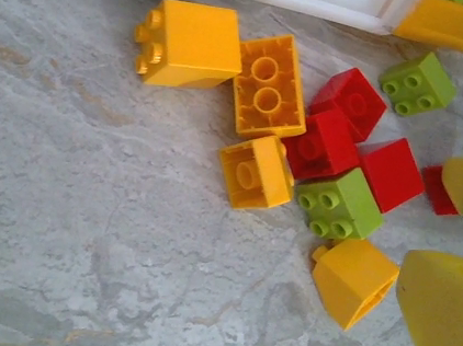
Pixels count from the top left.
- If the red lego located at (348, 91) were turned to face the orange lego located at (270, 107), would it be facing to the right or left in the photo?
- Left
- If someone crossed the orange lego located at (270, 107) over to the gripper's opposite side, would it move left or right as seen by the camera?
- Left
- Suppose you stand behind the camera facing the same way. Which shoulder, left or right, is the red lego located at (348, 91) closer to?
- Right
